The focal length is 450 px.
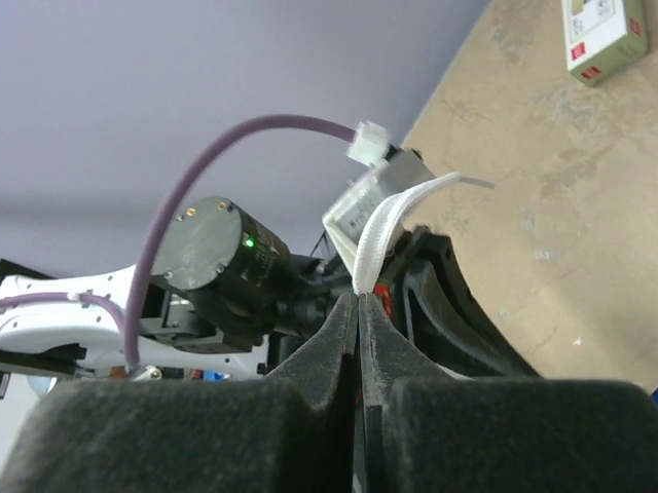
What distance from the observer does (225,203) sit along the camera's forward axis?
0.251 meters

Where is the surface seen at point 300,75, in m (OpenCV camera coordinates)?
(-0.039, -0.243, 0.643)

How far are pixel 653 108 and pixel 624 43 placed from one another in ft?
0.191

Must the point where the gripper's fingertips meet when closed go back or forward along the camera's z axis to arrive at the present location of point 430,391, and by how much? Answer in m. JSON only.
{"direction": "back", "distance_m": 0.116}

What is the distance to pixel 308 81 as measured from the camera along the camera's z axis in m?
0.651

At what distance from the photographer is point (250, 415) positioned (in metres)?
0.033

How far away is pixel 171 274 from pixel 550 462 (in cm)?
24.3

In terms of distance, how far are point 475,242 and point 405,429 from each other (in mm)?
474

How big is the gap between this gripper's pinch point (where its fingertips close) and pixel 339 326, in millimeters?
40

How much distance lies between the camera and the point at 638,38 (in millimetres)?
340

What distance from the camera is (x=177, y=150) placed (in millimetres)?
688

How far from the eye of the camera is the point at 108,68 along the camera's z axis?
601 mm

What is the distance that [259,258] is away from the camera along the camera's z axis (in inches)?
9.91

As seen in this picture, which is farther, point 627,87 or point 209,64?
point 209,64

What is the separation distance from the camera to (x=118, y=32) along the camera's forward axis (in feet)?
1.891

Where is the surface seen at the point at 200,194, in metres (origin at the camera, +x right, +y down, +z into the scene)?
(-0.206, -0.084, 0.745)

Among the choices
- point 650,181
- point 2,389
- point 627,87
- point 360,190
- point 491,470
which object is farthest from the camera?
point 2,389

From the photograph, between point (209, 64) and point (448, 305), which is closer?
point (448, 305)

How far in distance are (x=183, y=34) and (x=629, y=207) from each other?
549 mm

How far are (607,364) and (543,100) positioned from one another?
0.267 meters

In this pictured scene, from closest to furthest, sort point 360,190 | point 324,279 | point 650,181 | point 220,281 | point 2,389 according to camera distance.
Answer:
1. point 360,190
2. point 220,281
3. point 324,279
4. point 650,181
5. point 2,389

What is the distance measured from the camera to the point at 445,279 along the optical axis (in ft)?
0.832

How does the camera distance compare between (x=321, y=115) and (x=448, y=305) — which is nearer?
(x=448, y=305)

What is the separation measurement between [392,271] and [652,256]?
0.213m

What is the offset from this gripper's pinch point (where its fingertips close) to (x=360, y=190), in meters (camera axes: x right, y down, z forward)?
(0.005, -0.045, 0.066)

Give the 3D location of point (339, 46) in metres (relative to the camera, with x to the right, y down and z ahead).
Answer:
(0.016, -0.279, 0.626)

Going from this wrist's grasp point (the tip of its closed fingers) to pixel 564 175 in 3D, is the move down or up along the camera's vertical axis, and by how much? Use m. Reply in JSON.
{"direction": "up", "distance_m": 0.083}
